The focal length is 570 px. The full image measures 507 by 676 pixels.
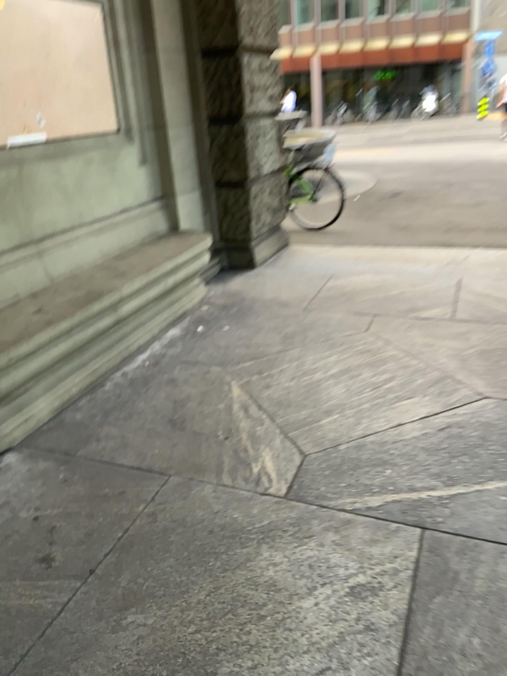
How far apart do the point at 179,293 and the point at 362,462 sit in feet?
6.44

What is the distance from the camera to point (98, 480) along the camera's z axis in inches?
89.7

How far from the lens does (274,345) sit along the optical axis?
3.37 meters

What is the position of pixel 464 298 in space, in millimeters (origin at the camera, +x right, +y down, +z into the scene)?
(1465, -222, 3902)

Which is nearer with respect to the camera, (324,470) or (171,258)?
(324,470)

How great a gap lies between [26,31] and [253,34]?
2106mm

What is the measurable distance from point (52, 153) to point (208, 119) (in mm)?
1762

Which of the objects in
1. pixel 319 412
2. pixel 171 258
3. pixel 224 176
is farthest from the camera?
pixel 224 176

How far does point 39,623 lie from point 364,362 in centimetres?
201

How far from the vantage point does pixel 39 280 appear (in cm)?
310

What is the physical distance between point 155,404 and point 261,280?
1.97 m

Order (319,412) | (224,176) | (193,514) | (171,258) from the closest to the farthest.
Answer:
(193,514) → (319,412) → (171,258) → (224,176)

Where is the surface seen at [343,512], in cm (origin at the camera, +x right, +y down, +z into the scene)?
(33, 65, 203)

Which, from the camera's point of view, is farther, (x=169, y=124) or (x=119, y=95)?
(x=169, y=124)

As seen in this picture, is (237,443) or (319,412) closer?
(237,443)

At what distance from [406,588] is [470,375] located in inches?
57.2

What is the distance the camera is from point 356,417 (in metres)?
2.60

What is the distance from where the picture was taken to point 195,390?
2.92 meters

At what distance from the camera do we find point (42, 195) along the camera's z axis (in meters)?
3.12

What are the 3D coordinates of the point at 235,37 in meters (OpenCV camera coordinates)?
(-0.14, -2.29, 4.41)

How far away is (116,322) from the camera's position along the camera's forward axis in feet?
10.3

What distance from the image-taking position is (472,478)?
7.05 feet

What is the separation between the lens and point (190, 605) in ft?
5.57
